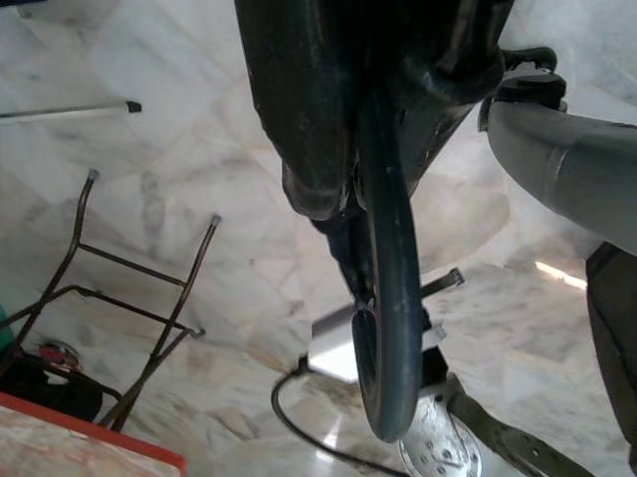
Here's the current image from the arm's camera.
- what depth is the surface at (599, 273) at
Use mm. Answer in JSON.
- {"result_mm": 906}
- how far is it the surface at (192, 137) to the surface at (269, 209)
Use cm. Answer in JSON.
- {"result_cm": 27.2}
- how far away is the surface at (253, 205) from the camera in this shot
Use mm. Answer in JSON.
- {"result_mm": 1118}
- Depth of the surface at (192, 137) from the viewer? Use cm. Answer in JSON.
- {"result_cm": 103.6}
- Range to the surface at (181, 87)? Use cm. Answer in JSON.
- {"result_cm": 96.7}
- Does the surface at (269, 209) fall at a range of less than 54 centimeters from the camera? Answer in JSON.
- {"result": false}
